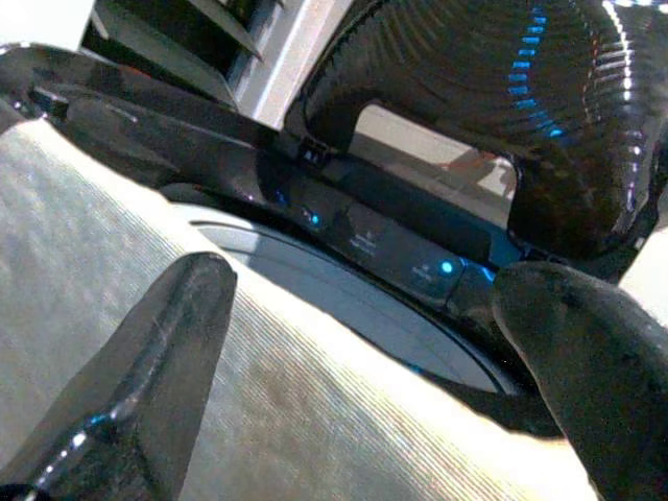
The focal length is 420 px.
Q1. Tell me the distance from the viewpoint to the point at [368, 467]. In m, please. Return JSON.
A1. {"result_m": 0.138}

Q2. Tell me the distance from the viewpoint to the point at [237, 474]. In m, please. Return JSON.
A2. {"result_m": 0.154}

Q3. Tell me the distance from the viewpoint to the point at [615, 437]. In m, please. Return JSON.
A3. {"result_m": 0.069}

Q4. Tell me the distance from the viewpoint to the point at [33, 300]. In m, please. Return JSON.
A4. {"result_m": 0.198}

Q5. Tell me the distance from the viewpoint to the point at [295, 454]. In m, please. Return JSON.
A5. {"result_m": 0.147}

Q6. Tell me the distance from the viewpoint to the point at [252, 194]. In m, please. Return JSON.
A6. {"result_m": 0.632}

